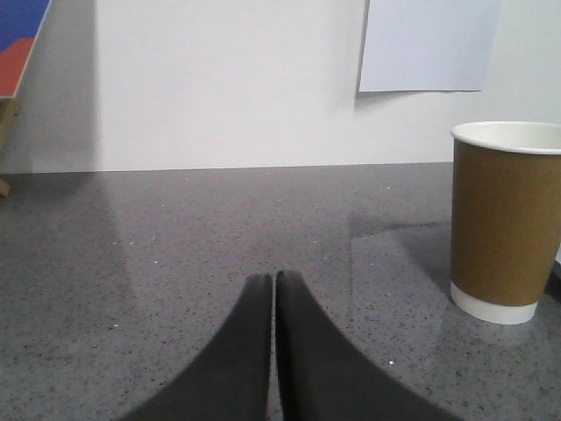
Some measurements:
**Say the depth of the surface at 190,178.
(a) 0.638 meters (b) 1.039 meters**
(a)

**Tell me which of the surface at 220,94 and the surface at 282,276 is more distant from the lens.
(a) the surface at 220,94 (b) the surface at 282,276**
(a)

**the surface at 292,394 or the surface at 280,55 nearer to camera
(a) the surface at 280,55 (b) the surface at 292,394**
(b)

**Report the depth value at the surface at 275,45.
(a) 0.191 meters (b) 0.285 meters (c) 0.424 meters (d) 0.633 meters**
(d)

